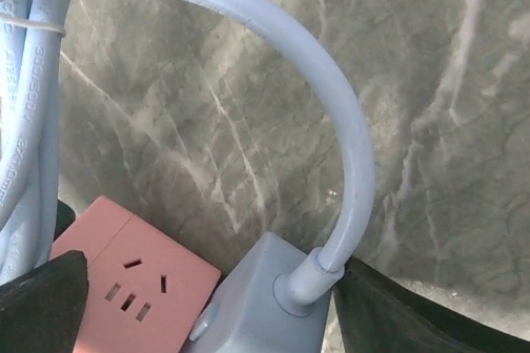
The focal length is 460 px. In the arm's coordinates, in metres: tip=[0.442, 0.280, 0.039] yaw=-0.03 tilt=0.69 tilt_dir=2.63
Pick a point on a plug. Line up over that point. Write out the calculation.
Plug: at (151, 281)
Spot straight below the gripper: (252, 223)
Offset right in the image ≈ -0.022 m
Offset up in the image ≈ -0.016 m
Image right, in the arm's axes = (cos(yaw), sin(yaw)) = (cos(-0.03), sin(-0.03)) = (1.000, -0.030)
Image up, in the arm's axes = (-sin(yaw), cos(yaw)) = (0.030, 1.000)
Move = offset right × image right + offset up × image up = -0.022 × (1.000, -0.030) + (-0.016) × (0.030, 1.000) = (-0.022, -0.015) m
New position = tip + move = (0.442, 0.280) + (-0.022, -0.015) = (0.420, 0.265) m
Length of the move = √((-0.022)² + (-0.015)²) = 0.027 m
Lined up to begin with (within 0.02 m)? 0.027 ≥ 0.02, so no
